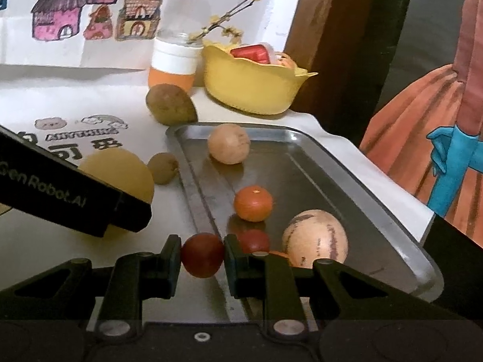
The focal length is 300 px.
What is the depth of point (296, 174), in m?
0.338
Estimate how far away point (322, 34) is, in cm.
53.9
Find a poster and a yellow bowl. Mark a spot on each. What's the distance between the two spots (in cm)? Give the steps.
Poster: pixel (443, 134), depth ≈ 54.3 cm
Yellow bowl: pixel (253, 87), depth ≈ 46.6 cm
Difference across the image ≈ 50.6 cm
Depth difference = 54.3 − 46.6 = 7.7 cm
Distance = √(difference across the image² + depth difference²) = √(50.6² + 7.7²) = 51.2 cm
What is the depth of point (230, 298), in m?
0.163
